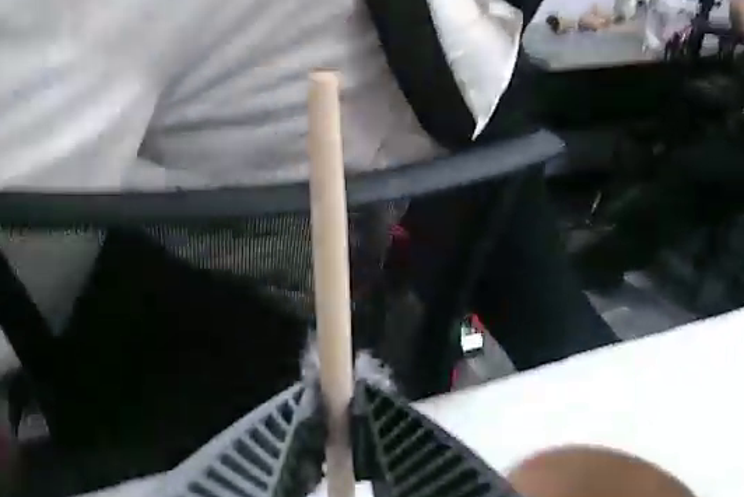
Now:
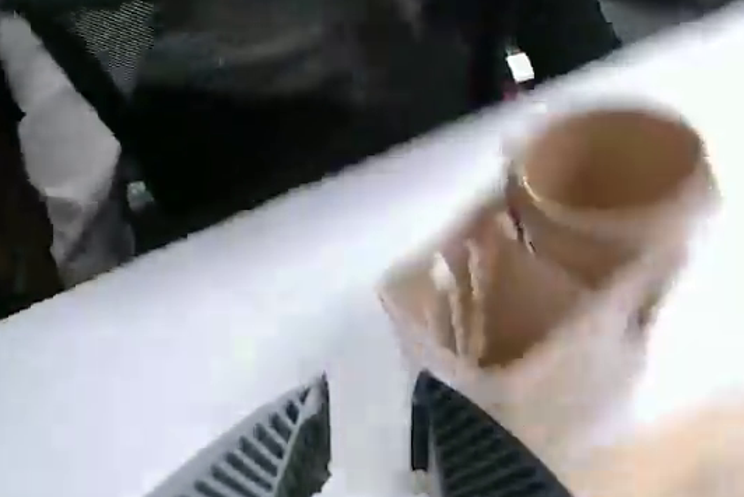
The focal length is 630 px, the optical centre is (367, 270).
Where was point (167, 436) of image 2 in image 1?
out of view
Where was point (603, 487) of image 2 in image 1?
out of view
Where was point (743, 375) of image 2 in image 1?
out of view
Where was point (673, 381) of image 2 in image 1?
out of view
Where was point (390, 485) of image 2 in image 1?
out of view
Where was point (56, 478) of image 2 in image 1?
out of view
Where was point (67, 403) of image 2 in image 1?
out of view
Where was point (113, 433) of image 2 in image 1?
out of view
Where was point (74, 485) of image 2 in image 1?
out of view
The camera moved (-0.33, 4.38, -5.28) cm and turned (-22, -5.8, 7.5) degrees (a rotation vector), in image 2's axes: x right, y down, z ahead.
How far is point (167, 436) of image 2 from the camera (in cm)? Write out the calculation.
Same point in image 1: out of view, so can't triangulate
Depth by eye ≈ 41.4 cm
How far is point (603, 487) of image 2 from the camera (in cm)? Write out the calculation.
Same point in image 1: out of view, so can't triangulate
Depth by eye ≈ 34.5 cm
